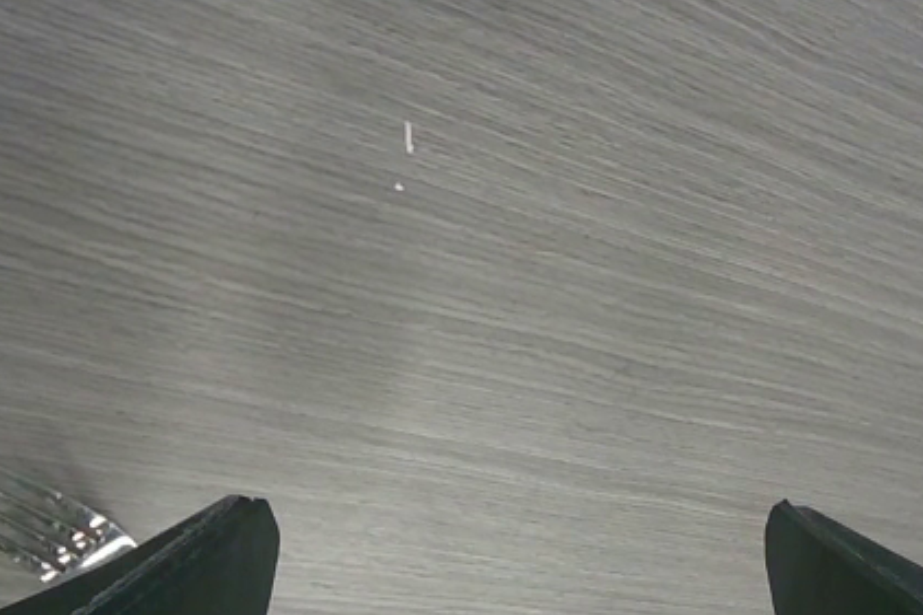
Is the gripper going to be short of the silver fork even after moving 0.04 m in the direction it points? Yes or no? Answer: Yes
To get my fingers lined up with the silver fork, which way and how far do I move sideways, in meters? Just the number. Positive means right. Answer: -0.152
